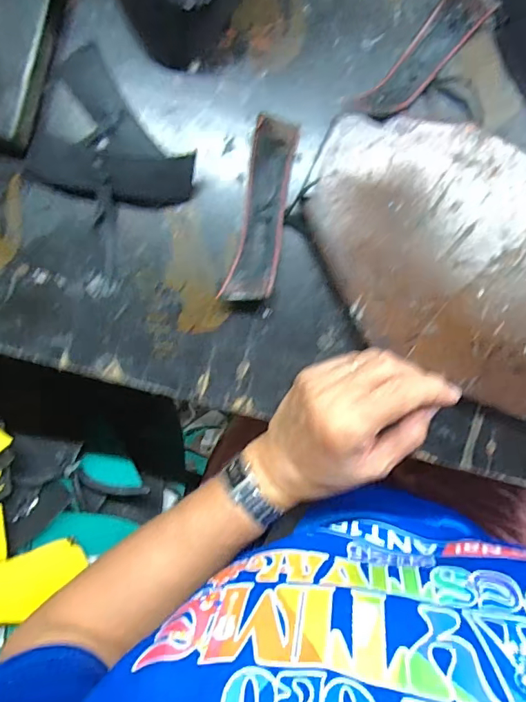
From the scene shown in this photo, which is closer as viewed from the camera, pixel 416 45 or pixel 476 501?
pixel 416 45

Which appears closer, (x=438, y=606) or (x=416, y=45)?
(x=438, y=606)

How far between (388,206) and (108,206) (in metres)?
0.201

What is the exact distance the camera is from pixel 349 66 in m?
0.339

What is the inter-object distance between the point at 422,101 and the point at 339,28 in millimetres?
82

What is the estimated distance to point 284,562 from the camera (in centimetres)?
25.7

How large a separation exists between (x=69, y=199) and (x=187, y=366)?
0.148m

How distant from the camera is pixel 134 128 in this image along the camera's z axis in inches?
13.11

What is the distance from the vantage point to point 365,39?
1.115 feet

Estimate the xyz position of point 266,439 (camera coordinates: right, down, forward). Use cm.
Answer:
(0.2, 6.4, 33.4)

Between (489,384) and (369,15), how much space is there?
28.3 cm

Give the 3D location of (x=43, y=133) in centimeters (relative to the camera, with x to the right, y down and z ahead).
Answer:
(-15.9, -15.7, 33.3)

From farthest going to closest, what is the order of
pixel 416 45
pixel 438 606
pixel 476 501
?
1. pixel 476 501
2. pixel 416 45
3. pixel 438 606

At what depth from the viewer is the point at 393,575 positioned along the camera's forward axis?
243 mm

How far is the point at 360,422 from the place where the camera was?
0.874ft

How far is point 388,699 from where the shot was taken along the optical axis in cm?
17.9

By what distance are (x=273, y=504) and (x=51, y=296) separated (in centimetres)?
22.1

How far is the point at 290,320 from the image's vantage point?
1.122ft

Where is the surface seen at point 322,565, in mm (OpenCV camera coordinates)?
(32, 117, 252)

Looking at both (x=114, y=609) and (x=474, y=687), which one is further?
(x=114, y=609)

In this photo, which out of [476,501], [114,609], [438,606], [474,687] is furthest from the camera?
[476,501]

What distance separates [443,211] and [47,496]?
479mm

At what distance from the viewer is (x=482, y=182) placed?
321mm
